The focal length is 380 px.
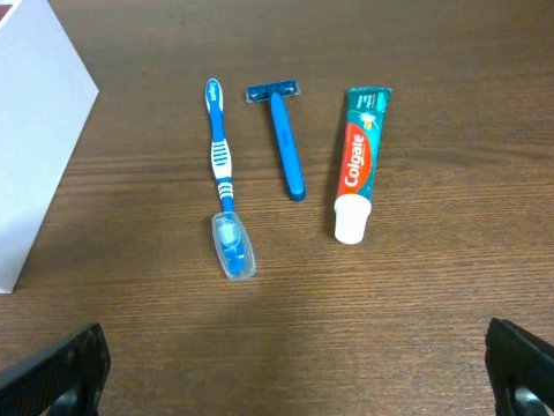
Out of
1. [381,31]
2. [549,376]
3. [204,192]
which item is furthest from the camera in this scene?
[381,31]

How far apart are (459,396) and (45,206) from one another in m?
0.273

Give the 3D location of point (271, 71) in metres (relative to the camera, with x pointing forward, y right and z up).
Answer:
(0.331, -0.004, 0.121)

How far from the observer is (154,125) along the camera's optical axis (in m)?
0.302

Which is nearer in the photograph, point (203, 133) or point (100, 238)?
point (100, 238)

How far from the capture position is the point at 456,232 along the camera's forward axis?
222 millimetres

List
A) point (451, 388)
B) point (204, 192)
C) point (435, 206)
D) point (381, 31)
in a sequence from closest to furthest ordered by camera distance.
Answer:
1. point (451, 388)
2. point (435, 206)
3. point (204, 192)
4. point (381, 31)

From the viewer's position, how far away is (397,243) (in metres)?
0.222

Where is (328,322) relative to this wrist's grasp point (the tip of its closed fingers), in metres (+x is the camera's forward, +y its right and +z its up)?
(0.104, 0.025, -0.027)

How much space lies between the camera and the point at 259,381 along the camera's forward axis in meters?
0.186

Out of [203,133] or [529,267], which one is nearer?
[529,267]

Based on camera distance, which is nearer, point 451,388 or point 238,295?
point 451,388

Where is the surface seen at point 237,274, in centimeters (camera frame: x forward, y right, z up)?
(21.1, -2.2, -3.7)

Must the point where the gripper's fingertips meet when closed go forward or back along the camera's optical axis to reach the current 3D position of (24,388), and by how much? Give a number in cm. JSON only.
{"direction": "back", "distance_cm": 2.6}

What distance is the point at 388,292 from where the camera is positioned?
0.205 metres

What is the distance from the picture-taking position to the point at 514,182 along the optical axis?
24.0cm

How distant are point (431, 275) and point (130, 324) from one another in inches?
6.68

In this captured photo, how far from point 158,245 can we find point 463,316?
0.181 meters

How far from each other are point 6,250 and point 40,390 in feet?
0.618

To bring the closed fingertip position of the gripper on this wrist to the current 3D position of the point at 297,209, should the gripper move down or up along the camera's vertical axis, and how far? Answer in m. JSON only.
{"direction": "up", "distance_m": 0.033}

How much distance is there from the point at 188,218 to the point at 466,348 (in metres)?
0.177

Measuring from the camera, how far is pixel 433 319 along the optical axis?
0.195m

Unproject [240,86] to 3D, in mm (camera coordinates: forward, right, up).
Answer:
(322, -31, 104)

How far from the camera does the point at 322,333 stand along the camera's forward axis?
19.6 cm

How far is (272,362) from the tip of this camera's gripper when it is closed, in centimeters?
10.5

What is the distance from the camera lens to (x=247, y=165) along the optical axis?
0.881ft

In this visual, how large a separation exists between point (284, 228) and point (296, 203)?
2.0 centimetres
